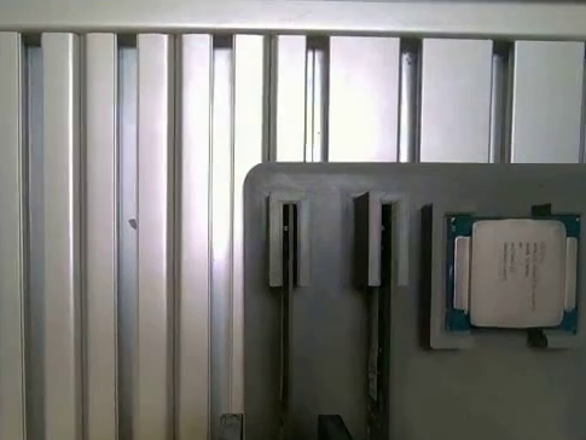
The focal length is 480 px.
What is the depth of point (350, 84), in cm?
20.2
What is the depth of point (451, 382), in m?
0.199
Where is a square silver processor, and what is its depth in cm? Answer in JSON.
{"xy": [518, 273], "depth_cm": 18.4}
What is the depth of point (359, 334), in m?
0.198
